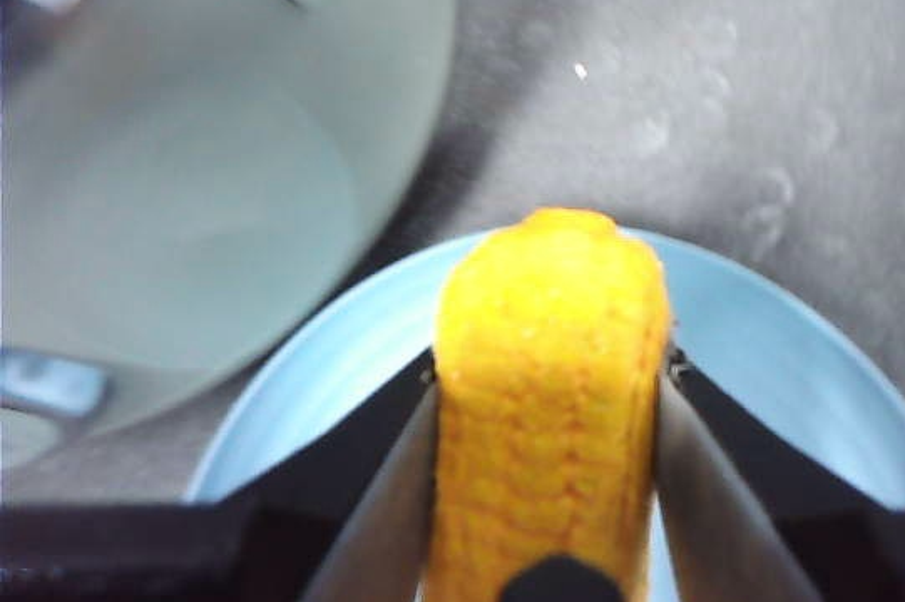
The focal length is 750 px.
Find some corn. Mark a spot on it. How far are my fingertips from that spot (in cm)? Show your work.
Where the fingertips would meet: at (548, 363), depth: about 13.4 cm
Corn: at (552, 328), depth: about 10.6 cm
Forward = object depth - fingertip depth = 10.6 - 13.4 = -2.8 cm
Right of the fingertips: about 0.1 cm
Down from the fingertips: about -1.0 cm
Straight-line distance = sqrt(forward^2 + right^2 + down^2) = sqrt((-2.8)^2 + 0.1^2 + (-1.0)^2) = 3.0 cm
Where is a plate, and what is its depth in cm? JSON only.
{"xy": [787, 363], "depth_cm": 19.7}
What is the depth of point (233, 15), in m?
0.145
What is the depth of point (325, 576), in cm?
7.6
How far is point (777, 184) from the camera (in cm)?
22.5
